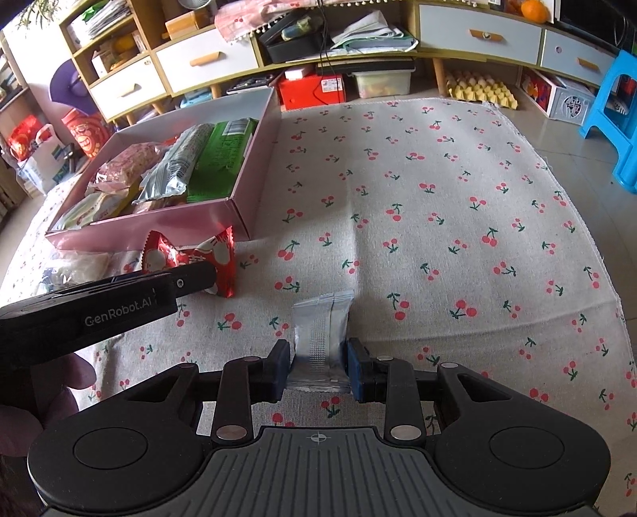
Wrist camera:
> How far into the scene is the point at x=379, y=325, counting from the camera in inches?
Around 6.8 inches.
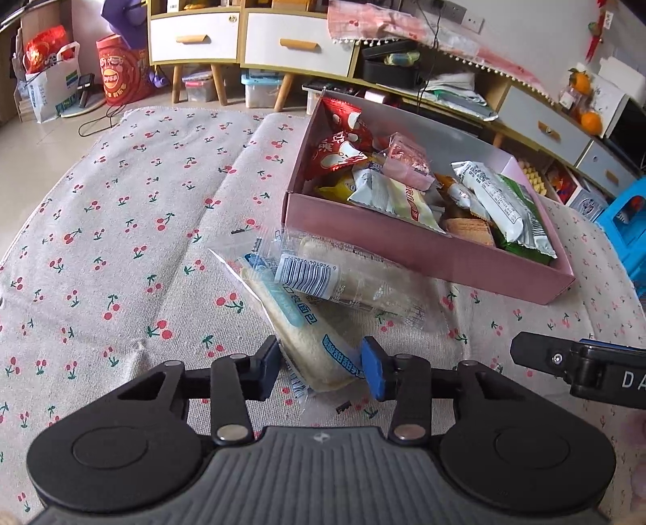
> How far into the scene is the point at x=336, y=272, counting from the camera in inches?
Around 6.6 inches.
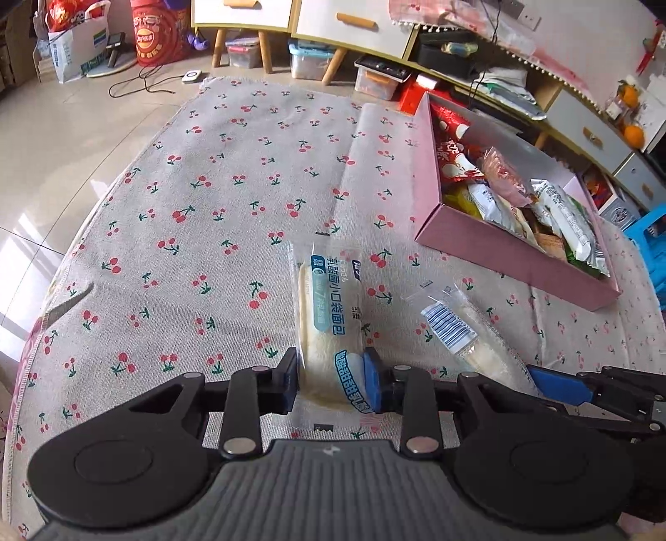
> How far into the scene is the point at x=525, y=323, counting from the camera in inches?
Around 8.8 inches.
